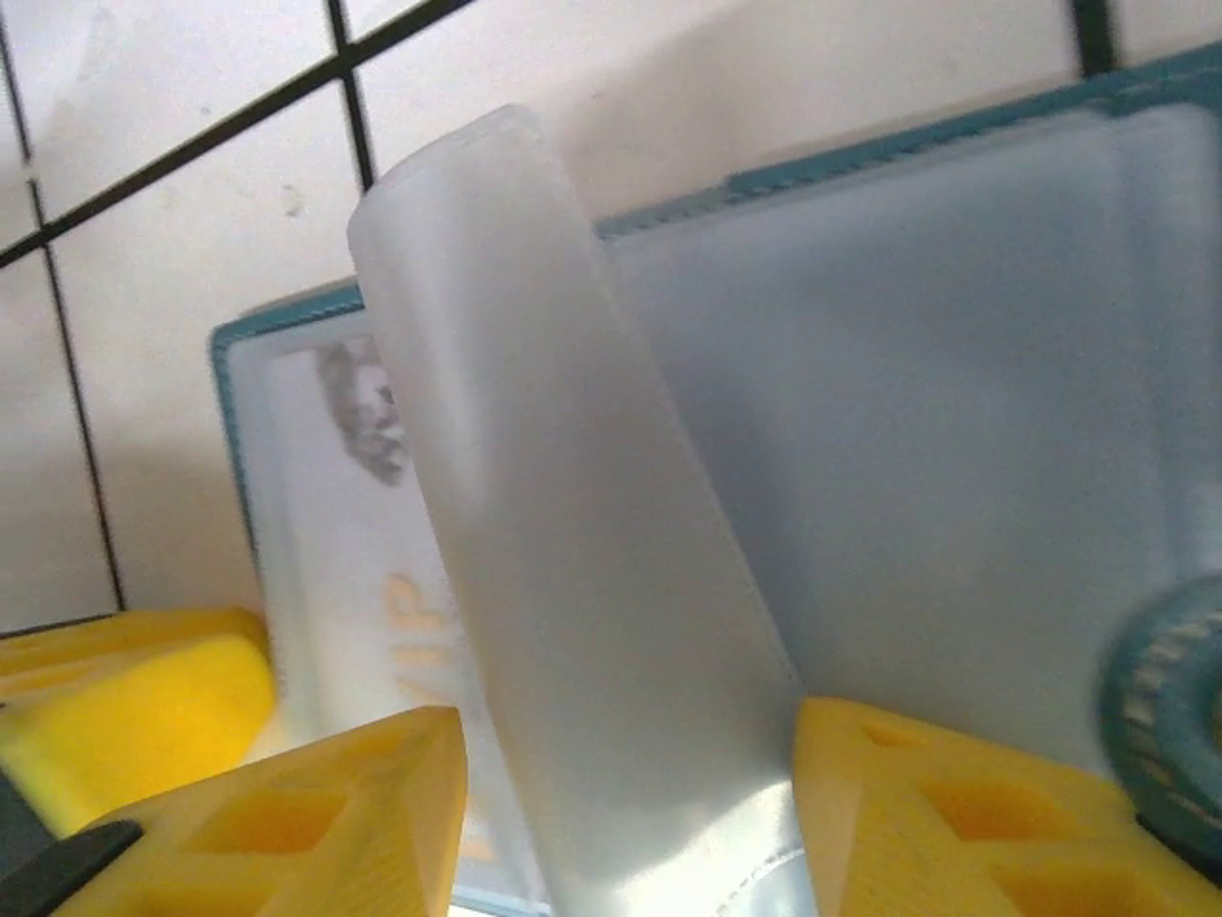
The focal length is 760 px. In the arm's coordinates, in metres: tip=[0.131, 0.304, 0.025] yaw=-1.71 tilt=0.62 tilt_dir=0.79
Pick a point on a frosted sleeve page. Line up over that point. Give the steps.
Frosted sleeve page: at (573, 575)
Where the gripper would land: (640, 733)
Error right in the picture ~ -0.010 m
Error up in the picture ~ 0.019 m
Picture right, in the arm's axes = (cos(yaw), sin(yaw)) = (cos(-1.71), sin(-1.71)) = (-0.139, -0.990)
Picture up, in the arm's axes = (-sin(yaw), cos(yaw)) = (0.990, -0.139)
Move = error right * picture right + error up * picture up = -0.010 * (-0.139, -0.990) + 0.019 * (0.990, -0.139) = (0.020, 0.007) m
New position = tip + move = (0.131, 0.304) + (0.020, 0.007) = (0.151, 0.311) m
Length of the move = sqrt(0.020**2 + 0.007**2) = 0.021 m
Lined up before moving (within 0.02 m)? 0.021 >= 0.02, so no
